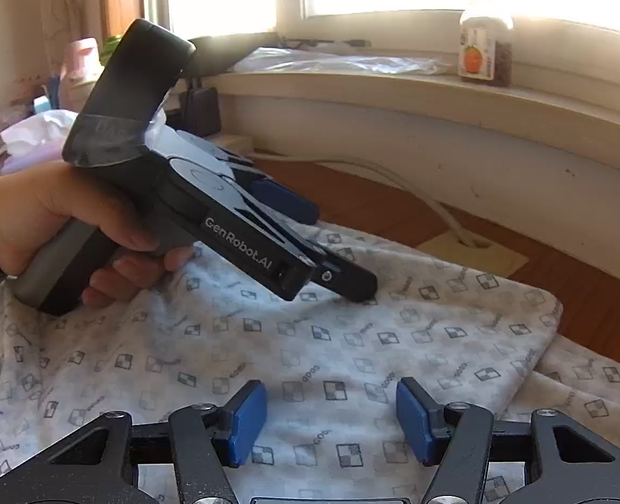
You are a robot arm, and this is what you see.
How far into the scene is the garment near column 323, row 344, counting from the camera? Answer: The garment near column 323, row 344 is at a depth of 0.183 m.
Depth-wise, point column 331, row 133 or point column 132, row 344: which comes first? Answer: Looking at point column 331, row 133 and point column 132, row 344, what sits nearer the lens is point column 132, row 344.
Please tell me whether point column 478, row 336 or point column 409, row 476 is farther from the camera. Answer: Of the pair point column 478, row 336 and point column 409, row 476, the one farther out is point column 478, row 336.
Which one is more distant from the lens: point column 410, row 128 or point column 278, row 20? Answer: In this photo, of point column 410, row 128 and point column 278, row 20, the more distant one is point column 278, row 20.
